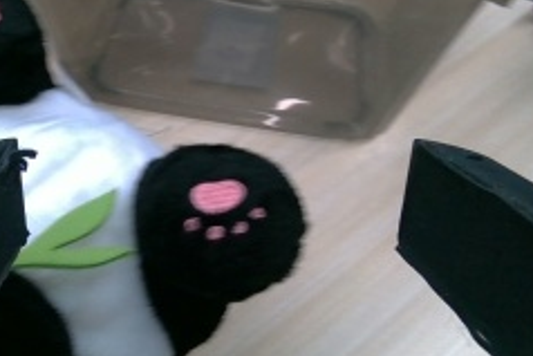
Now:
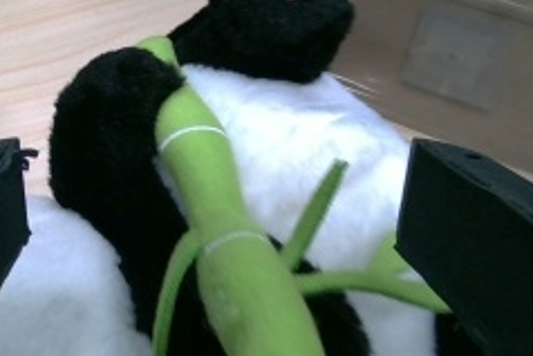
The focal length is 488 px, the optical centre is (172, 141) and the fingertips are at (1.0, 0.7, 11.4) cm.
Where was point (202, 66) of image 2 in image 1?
out of view
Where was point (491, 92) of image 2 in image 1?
[266, 72]
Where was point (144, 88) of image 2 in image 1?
out of view
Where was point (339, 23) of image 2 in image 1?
[20, 47]
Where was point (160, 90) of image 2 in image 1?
out of view
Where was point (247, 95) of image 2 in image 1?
out of view
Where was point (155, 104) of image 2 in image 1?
out of view
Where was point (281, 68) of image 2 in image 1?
out of view
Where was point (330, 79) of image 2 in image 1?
[57, 94]
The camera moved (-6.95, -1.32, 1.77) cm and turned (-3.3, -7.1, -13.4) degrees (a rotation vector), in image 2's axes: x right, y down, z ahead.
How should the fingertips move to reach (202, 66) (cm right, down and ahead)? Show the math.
In image 1: out of view, so can't triangulate
Estimated depth ≈ 15.5 cm
Right of the camera = (x − centre x) × depth ÷ focal length = (202 − 172) × 15.5 ÷ 488 = 1.0 cm
Down from the camera = (y − centre y) × depth ÷ focal length = (66 − 141) × 15.5 ÷ 488 = -2.4 cm
Offset = (right, down, depth) − fingertips = (1.0, -2.4, 15.5) − (1.0, 0.7, 11.4) = (0.0, -3.1, 4.1) cm
Between the fingers? no
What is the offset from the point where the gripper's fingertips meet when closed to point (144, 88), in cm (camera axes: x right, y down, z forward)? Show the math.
In image 1: out of view, so can't triangulate
Estimated depth ≈ 13.8 cm
Right of the camera = (x − centre x) × depth ÷ focal length = (144 − 172) × 13.8 ÷ 488 = -0.8 cm
Down from the camera = (y − centre y) × depth ÷ focal length = (88 − 141) × 13.8 ÷ 488 = -1.5 cm
Offset = (right, down, depth) − fingertips = (-0.8, -1.5, 13.8) − (1.0, 0.7, 11.4) = (-1.8, -2.2, 2.4) cm
Between the fingers? no
